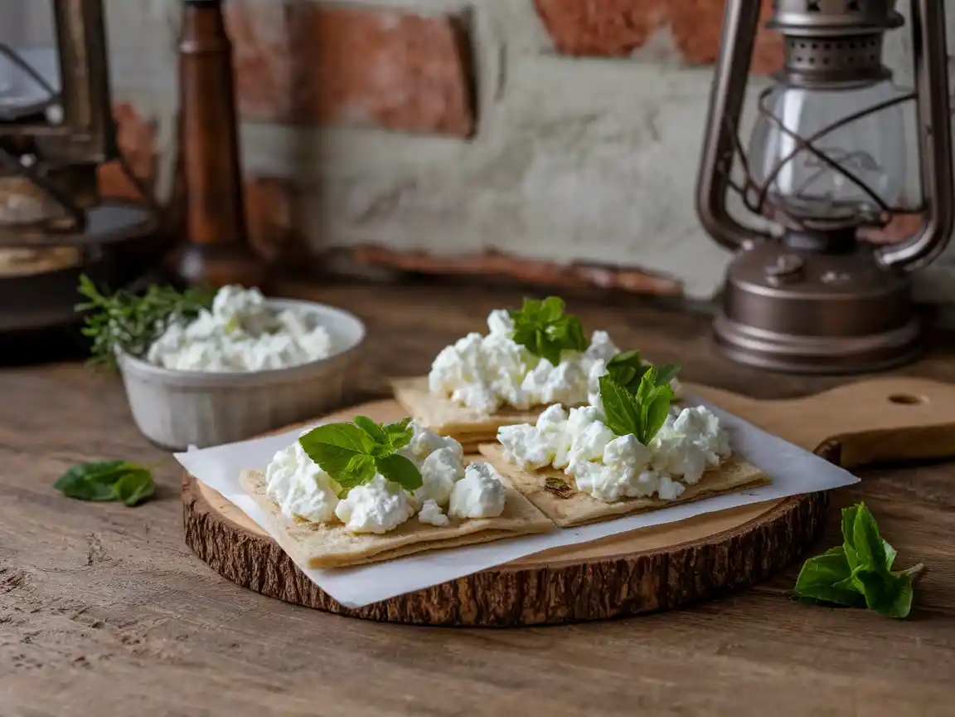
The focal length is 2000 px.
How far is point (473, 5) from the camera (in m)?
0.997
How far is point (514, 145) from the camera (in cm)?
101.9
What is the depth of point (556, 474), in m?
0.745
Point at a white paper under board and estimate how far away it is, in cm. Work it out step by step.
Pixel: (491, 554)
Endpoints: (200, 478), (854, 478)
Apparent size = 854 - 200 = 654 px
Physical size ≈ 23.8 cm
Depth = focal length × physical size / apparent size = 2000 × 23.8 / 654 = 72.8 cm
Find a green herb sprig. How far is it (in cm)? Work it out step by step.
Pixel: (133, 318)
Endpoints: (83, 330), (212, 297)
Apparent size = √((212 - 83)² + (330 - 297)²) = 133 px
Physical size ≈ 5.7 cm
Depth = focal length × physical size / apparent size = 2000 × 5.7 / 133 = 85.7 cm
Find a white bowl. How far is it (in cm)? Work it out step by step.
Pixel: (242, 393)
Endpoints: (133, 417), (354, 360)
Apparent size = √((354 - 133)² + (417 - 360)²) = 228 px
Physical size ≈ 9.3 cm
Depth = focal length × physical size / apparent size = 2000 × 9.3 / 228 = 81.6 cm
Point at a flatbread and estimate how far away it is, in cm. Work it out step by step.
Pixel: (394, 542)
Endpoints: (276, 530), (551, 528)
Apparent size = √((551 - 276)² + (530 - 528)²) = 275 px
Physical size ≈ 9.5 cm
Depth = focal length × physical size / apparent size = 2000 × 9.5 / 275 = 69.1 cm
